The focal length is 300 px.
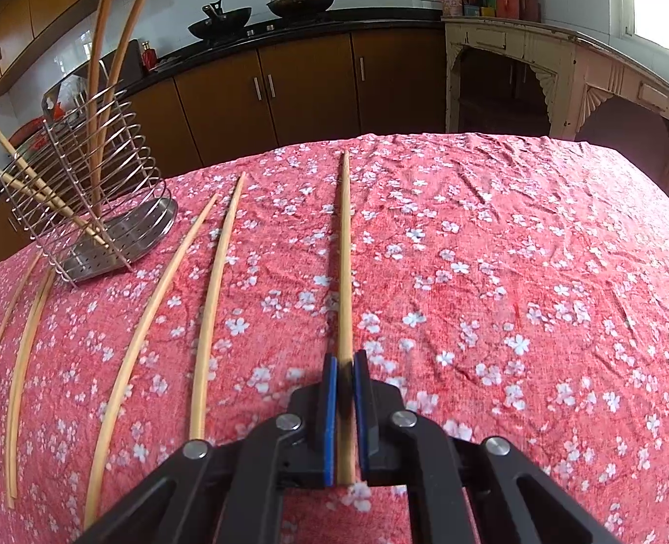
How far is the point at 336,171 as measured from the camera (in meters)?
0.25

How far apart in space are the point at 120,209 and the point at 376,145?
282 millimetres

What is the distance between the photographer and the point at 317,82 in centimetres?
106.5

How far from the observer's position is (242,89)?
3.405ft

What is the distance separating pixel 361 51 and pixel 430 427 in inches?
51.27

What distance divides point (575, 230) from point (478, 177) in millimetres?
92

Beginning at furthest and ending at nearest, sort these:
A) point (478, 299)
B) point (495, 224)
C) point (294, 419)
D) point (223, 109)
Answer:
point (223, 109), point (495, 224), point (478, 299), point (294, 419)

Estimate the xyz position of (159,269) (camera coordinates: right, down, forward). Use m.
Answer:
(-0.126, -0.004, 0.191)

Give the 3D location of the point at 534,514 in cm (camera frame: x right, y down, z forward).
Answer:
(4.6, 5.6, 4.1)

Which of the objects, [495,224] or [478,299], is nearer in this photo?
[478,299]

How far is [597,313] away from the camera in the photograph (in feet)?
0.40

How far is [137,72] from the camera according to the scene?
1.18m

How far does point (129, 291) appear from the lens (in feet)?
0.59

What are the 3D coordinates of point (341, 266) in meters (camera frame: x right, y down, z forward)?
(0.004, -0.003, 0.167)

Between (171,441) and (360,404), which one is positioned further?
(171,441)

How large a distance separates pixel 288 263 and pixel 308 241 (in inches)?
0.83

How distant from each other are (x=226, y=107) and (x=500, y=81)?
4.045ft

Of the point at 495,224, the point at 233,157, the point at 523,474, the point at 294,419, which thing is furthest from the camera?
the point at 233,157

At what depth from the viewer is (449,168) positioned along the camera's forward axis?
0.24 meters

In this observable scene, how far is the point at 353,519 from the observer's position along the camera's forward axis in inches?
3.21

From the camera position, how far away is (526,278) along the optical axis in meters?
0.15

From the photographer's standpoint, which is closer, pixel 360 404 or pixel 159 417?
pixel 360 404

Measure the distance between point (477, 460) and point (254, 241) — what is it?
0.18 metres
